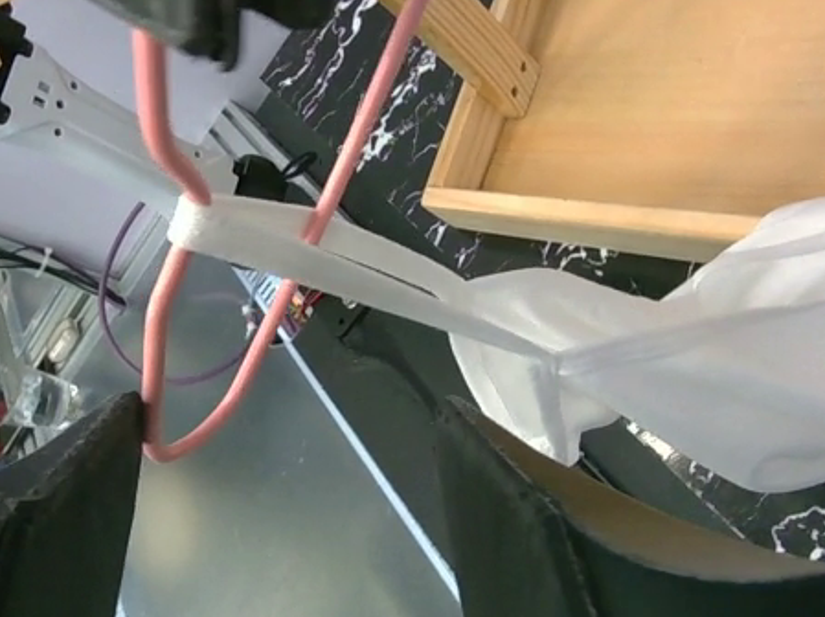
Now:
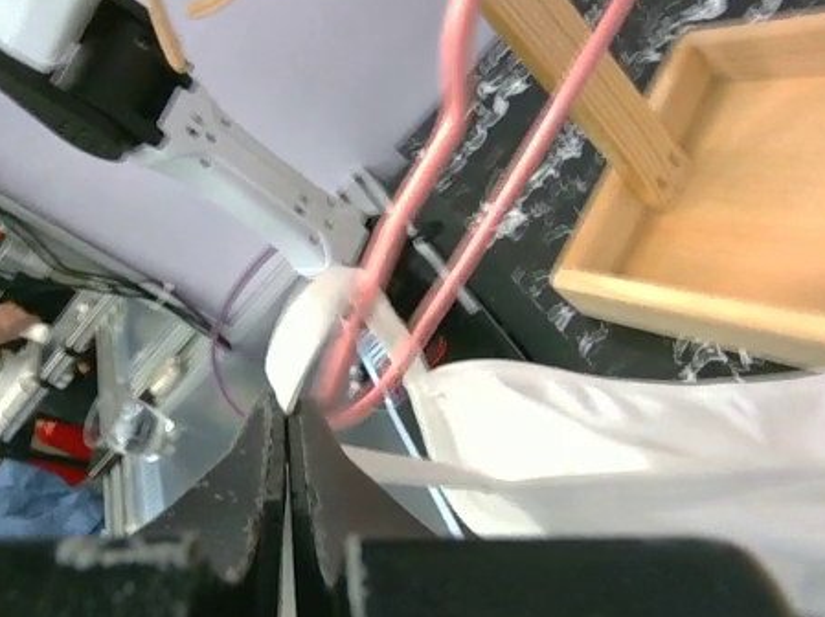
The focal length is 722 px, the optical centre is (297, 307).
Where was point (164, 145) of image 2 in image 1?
[10, 120]
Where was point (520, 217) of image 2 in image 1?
[386, 136]
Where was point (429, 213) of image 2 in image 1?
[298, 143]
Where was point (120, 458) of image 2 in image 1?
[30, 430]
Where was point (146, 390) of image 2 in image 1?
[44, 357]
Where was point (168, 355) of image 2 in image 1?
[60, 318]
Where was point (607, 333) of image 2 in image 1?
[478, 242]
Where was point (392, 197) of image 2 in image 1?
[260, 128]
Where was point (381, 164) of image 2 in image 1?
[247, 95]
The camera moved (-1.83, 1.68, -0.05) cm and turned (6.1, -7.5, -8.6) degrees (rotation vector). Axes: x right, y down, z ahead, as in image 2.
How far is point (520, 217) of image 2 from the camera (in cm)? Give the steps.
In image 1: (386, 136)
Lens distortion: small
Corrected for the turn = (386, 136) rotated by (-6.1, 7.5, 8.6) degrees = (501, 234)
Shift in x = 501 − 520 = -19 px
Pixels from centre = 501 − 297 = 204 px
Depth = (focal length × move right − pixels from centre × move ahead) / shift = (722 × (-1.83) − 204 × (-0.05)) / (-19) = (-1321.26 − (-10.2)) / (-19) = -1311.06 / (-19) = 69.0 cm
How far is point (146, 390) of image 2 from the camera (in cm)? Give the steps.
In image 1: (44, 357)
Lens distortion: small
Corrected for the turn = (44, 357) rotated by (-6.1, 7.5, 8.6) degrees = (134, 401)
Shift in x = 134 − 146 = -12 px
Pixels from centre = 134 − 297 = -163 px
Depth = (focal length × move right − pixels from centre × move ahead) / shift = (722 × (-1.83) − (-163) × (-0.05)) / (-12) = (-1321.26 − 8.15) / (-12) = -1329.41 / (-12) = 110.8 cm
